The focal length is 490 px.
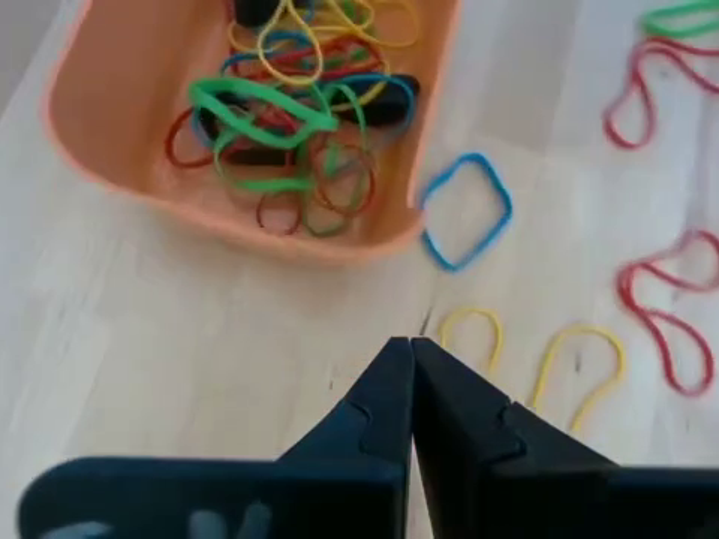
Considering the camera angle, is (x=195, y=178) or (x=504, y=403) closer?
(x=504, y=403)

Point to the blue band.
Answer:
[468, 211]

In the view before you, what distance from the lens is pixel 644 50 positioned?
1.028 ft

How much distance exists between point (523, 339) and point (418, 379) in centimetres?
19.2

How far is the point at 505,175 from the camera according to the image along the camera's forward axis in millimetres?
279

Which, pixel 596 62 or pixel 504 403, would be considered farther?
pixel 596 62

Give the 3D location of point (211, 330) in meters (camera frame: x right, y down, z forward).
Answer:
(-0.072, 0.030, 0.235)

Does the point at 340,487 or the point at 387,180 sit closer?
the point at 340,487

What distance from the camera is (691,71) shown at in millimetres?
314

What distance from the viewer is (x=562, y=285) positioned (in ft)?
0.888

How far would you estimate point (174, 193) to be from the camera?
0.241 meters

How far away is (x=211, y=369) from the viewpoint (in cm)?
23.2

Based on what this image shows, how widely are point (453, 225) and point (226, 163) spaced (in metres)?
0.125

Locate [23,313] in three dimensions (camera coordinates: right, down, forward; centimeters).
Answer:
(-15.9, 2.1, 22.3)

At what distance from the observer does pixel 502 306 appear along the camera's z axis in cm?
26.2

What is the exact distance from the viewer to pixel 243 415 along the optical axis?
230 mm

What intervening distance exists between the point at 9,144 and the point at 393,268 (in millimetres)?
204

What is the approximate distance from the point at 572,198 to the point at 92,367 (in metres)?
0.270
